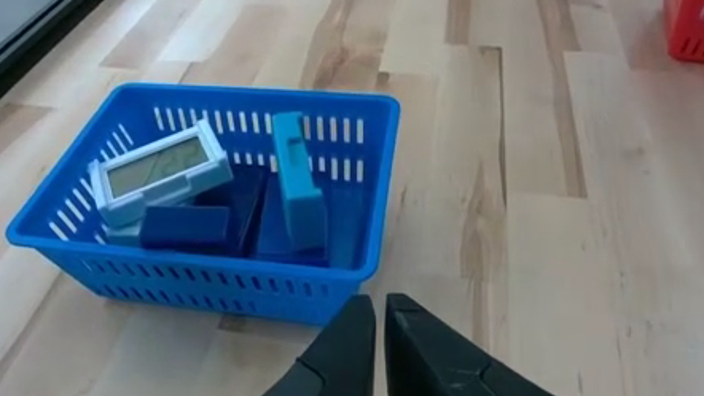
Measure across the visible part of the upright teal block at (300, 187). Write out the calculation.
Real span ~ 6.9 cm
Opposite edges: (289, 111), (310, 246)
Span in pixels = sqrt((310 - 289)**2 + (246 - 111)**2) = 137 px
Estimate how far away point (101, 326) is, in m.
0.25
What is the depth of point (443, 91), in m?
0.35
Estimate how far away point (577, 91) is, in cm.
34.7
